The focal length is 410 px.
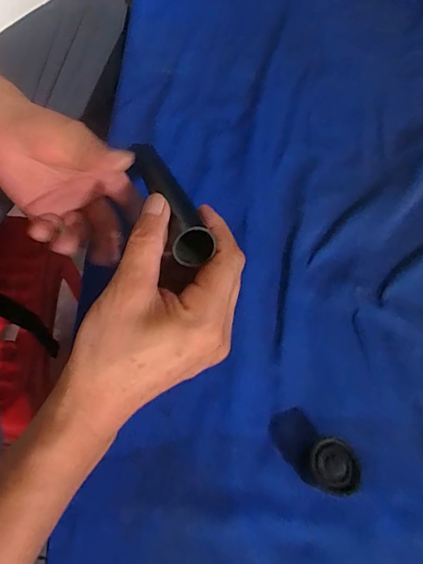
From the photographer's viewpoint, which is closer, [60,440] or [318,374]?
[60,440]

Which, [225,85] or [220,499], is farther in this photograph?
[225,85]

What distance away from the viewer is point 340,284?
1.336 feet

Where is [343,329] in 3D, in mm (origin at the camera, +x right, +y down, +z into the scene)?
(112, 36, 393)

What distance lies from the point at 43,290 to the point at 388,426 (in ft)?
1.478

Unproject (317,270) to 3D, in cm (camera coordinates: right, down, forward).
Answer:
(9.7, -1.7, 41.1)

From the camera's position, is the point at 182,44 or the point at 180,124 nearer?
the point at 180,124

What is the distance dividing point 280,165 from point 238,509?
31.4 centimetres

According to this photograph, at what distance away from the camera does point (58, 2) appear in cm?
46.2

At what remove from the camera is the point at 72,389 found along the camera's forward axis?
226 mm

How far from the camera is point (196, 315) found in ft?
0.726

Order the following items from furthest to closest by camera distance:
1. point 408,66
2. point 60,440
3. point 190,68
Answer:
point 408,66
point 190,68
point 60,440

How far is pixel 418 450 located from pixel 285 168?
271 millimetres

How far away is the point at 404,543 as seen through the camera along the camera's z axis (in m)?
0.348

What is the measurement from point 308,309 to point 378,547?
0.169m

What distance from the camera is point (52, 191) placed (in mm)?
314

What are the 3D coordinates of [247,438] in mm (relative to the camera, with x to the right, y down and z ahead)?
(23, 114, 343)

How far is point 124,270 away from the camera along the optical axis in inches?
8.90

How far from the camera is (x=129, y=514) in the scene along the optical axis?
313 mm

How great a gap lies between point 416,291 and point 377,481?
16.7 cm

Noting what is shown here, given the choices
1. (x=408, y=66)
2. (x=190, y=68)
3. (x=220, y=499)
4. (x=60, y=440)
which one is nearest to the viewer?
(x=60, y=440)

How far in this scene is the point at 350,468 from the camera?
32.4cm

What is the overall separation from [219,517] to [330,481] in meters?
0.080
